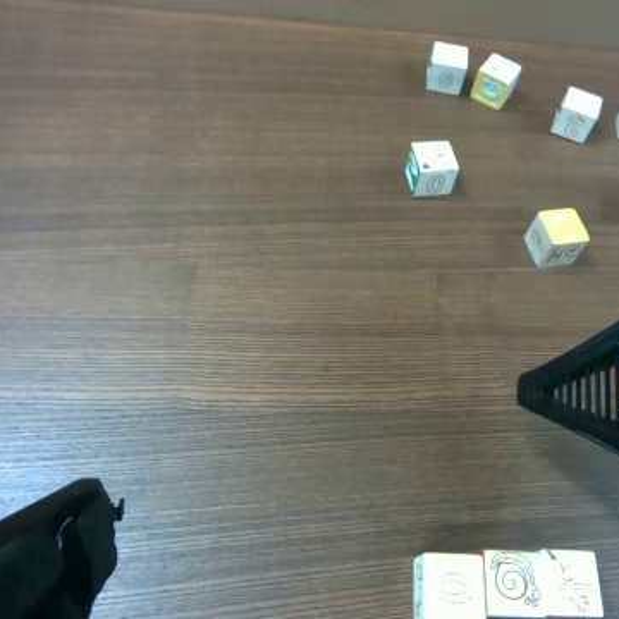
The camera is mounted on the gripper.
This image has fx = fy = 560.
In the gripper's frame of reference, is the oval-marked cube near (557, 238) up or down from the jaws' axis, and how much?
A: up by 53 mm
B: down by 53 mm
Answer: B
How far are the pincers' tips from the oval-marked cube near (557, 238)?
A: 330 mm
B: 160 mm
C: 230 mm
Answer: A
